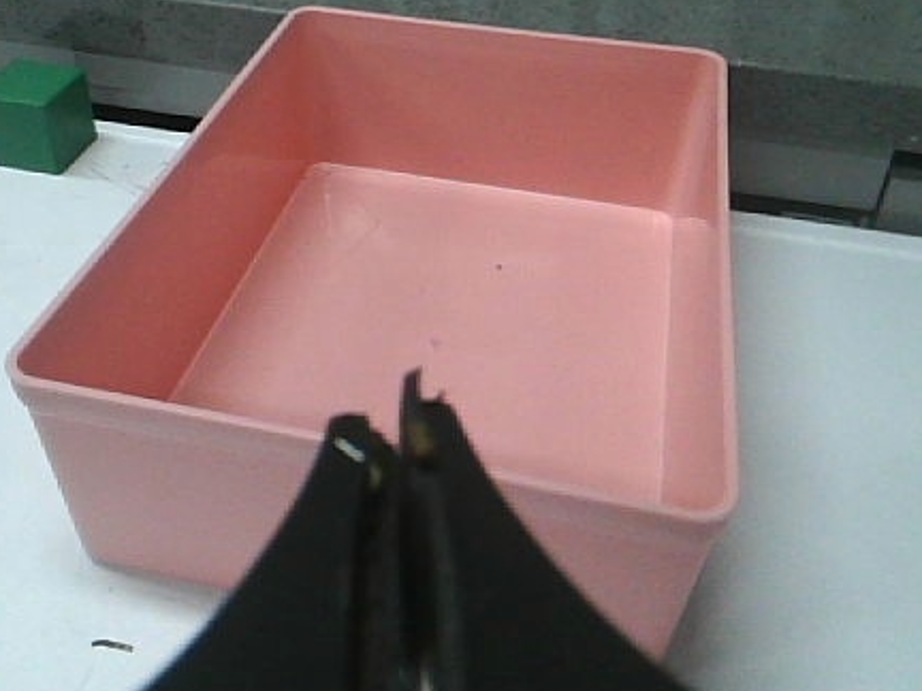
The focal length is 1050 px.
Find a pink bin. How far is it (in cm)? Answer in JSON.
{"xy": [489, 207], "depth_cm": 60.8}
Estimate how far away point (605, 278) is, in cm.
55.6
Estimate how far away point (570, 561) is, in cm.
33.1
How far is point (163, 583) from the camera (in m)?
0.402
